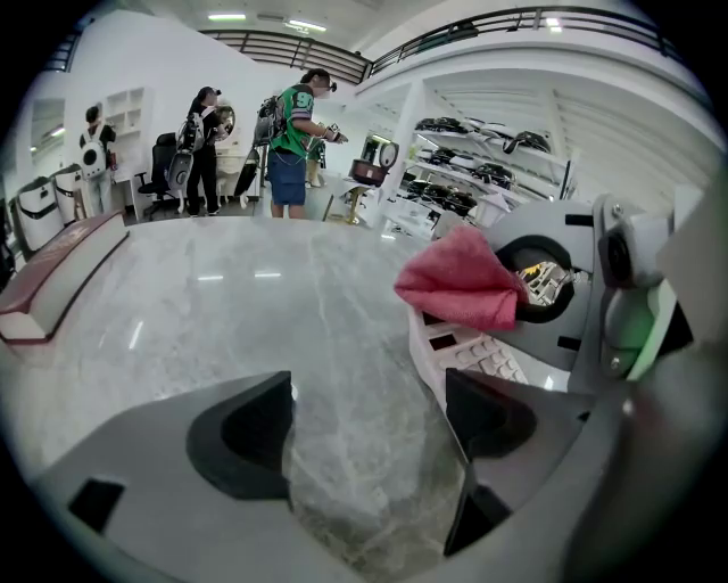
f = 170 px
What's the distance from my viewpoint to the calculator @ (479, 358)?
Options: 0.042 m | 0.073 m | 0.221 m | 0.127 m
0.127 m
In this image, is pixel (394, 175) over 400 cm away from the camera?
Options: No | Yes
No
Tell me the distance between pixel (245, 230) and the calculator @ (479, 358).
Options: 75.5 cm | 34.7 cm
34.7 cm
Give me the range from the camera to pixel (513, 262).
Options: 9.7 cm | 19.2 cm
9.7 cm
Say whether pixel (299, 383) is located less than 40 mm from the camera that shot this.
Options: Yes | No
No
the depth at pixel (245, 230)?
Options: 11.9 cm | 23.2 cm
23.2 cm
